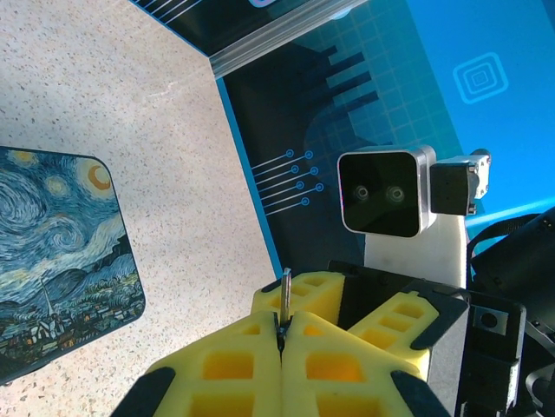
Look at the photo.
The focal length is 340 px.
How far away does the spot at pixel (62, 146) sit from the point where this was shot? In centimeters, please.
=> ~32.6 centimeters
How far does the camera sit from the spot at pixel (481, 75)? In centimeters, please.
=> ~61.2 centimeters
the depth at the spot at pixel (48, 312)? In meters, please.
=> ~0.194 meters
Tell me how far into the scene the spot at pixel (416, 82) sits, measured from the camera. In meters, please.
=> ~0.651 meters
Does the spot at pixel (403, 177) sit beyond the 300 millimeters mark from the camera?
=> No
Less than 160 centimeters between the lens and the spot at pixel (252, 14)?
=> Yes
